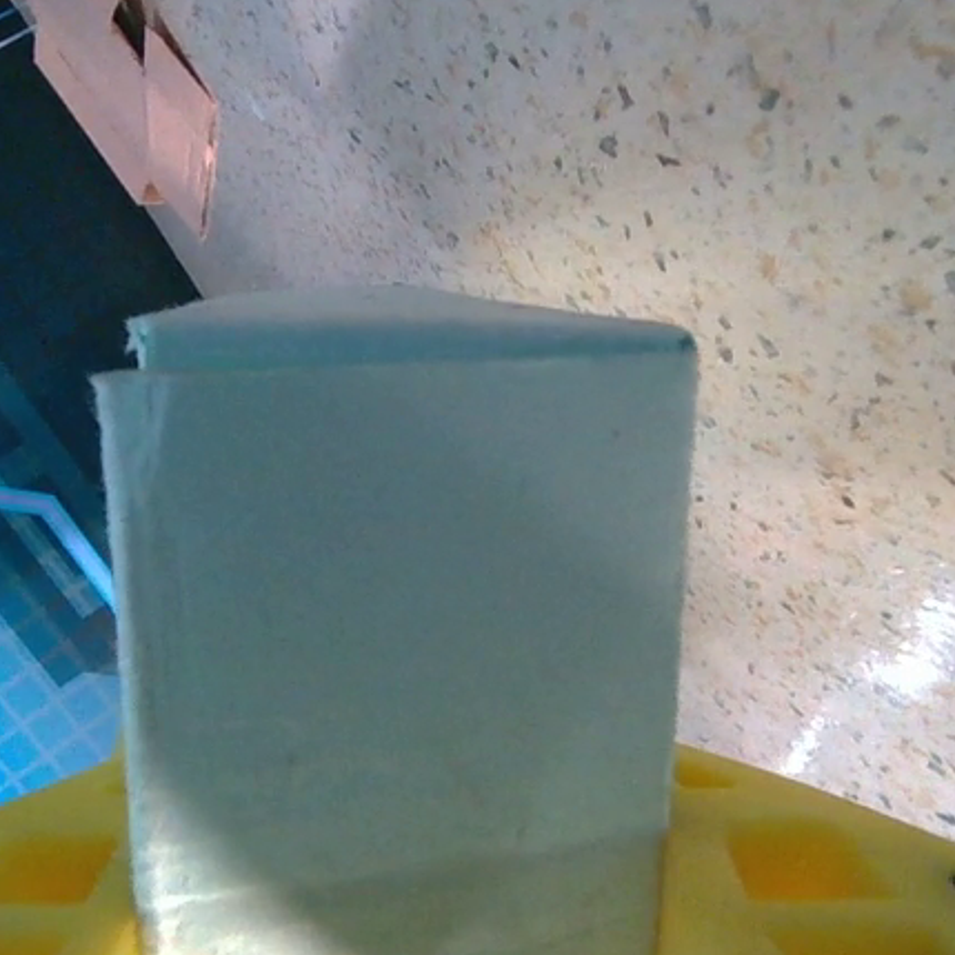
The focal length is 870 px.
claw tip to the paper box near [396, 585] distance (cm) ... 4
